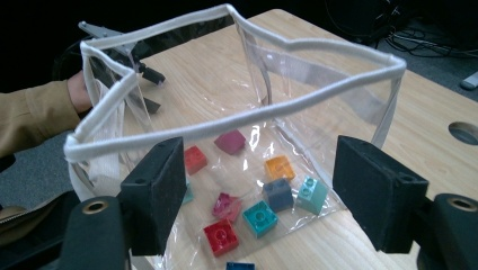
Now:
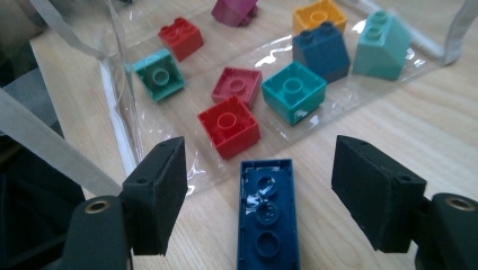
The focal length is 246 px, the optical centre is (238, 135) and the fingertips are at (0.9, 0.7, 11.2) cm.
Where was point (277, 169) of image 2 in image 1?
[246, 268]
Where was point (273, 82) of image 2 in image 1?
[249, 212]
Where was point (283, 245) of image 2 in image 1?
out of view
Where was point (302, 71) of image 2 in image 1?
[266, 208]
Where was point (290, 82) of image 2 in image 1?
[258, 213]
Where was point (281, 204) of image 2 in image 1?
out of view
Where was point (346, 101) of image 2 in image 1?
[289, 225]
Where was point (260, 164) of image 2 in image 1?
[237, 264]
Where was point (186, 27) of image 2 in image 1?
[197, 155]
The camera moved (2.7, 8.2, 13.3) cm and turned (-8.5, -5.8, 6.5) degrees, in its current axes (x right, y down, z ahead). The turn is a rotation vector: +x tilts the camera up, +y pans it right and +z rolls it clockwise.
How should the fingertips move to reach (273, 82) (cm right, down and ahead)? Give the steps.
In image 1: (249, 212)
Lens distortion: small
Without the rotation = (249, 212) rotated by (8.5, 5.8, -6.5) degrees = (280, 171)
Shift in y = 171 − 82 = 89 px
Pixels from centre = 171 − 135 = 36 px
Depth = (focal length × move down − pixels from centre × move ahead) ÷ shift = (246 × 8.2 − 36 × 13.3) ÷ 89 = (2017.2 − 478.8) ÷ 89 = 1538.4 ÷ 89 = 17.3 cm
Right of the camera = (x − centre x) × depth ÷ focal length = (273 − 238) × 17.3 ÷ 246 = 2.5 cm
Down from the camera = (y − centre y) × depth ÷ focal length = (82 − 135) × 17.3 ÷ 246 = -3.7 cm
Offset = (right, down, depth) − fingertips = (2.5, -3.7, 17.3) − (0.9, 0.7, 11.2) = (1.6, -4.4, 6.1) cm
Between the fingers? no
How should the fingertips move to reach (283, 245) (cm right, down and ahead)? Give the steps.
In image 1: out of view, so can't triangulate
Depth ≈ 13.0 cm
Right of the camera = (x − centre x) × depth ÷ focal length = (283 − 238) × 13.0 ÷ 246 = 2.4 cm
Down from the camera = (y − centre y) × depth ÷ focal length = (245 − 135) × 13.0 ÷ 246 = 5.8 cm
Offset = (right, down, depth) − fingertips = (2.4, 5.8, 13.0) − (0.9, 0.7, 11.2) = (1.5, 5.1, 1.8) cm
Between the fingers? no
